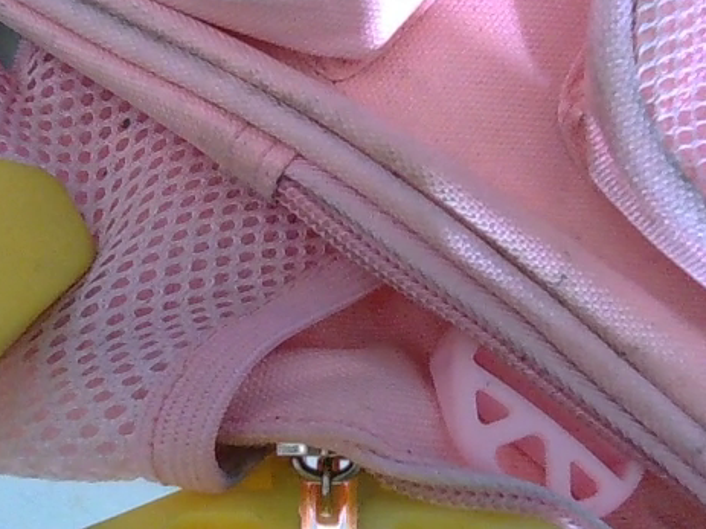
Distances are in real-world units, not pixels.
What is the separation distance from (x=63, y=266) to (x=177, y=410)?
29 millimetres

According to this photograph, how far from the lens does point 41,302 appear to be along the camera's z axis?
0.077 meters

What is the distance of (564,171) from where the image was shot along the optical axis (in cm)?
9.5

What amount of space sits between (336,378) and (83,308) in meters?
0.038

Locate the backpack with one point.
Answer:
(188, 282)

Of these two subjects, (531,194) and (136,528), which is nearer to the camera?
(136,528)

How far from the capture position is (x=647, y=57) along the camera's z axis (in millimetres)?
88

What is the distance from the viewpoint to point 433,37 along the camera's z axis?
97 mm

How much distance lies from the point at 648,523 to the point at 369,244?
0.061 m

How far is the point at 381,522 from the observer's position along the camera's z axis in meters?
0.069

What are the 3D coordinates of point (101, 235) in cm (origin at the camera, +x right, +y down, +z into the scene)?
(-4.0, -0.5, 9.2)

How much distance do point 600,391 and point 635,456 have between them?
11 millimetres

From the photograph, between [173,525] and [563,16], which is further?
[563,16]

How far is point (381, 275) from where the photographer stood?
8.8 cm

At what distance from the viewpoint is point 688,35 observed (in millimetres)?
88

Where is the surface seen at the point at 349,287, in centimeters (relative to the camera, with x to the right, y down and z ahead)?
(-0.1, 0.4, 9.4)

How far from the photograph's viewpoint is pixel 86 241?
89 mm

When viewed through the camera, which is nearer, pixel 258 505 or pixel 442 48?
pixel 258 505
